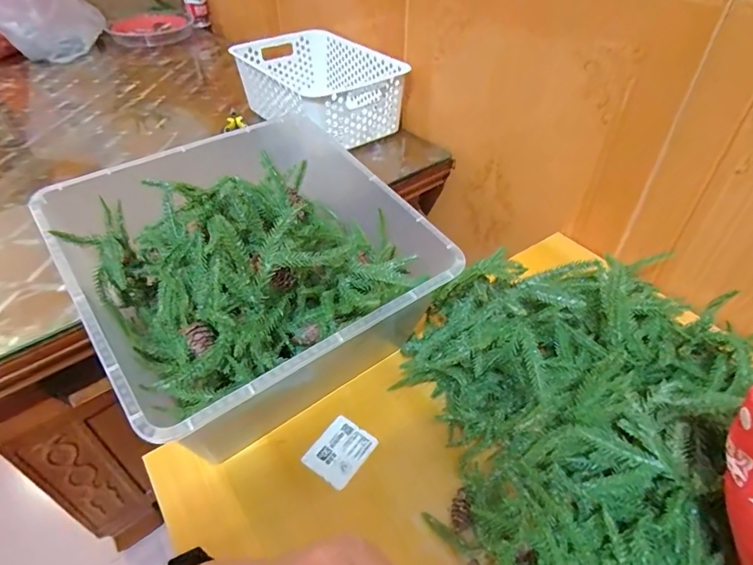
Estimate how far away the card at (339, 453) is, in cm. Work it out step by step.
Opposite edges: (358, 426), (320, 476)
Physical size ≈ 5.9 cm
Apparent size = sqrt((358 - 320)^2 + (476 - 426)^2) = 63 px
Focal length ≈ 460 px
Distance = focal length * physical size / apparent size = 460 * 5.9 / 63 = 43.1 cm
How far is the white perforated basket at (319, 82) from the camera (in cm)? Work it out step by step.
Opposite edges: (228, 50), (400, 112)
Physical size ≈ 33.8 cm
Apparent size = sqrt((400 - 228)^2 + (112 - 50)^2) = 183 px
Distance = focal length * physical size / apparent size = 460 * 33.8 / 183 = 85.0 cm
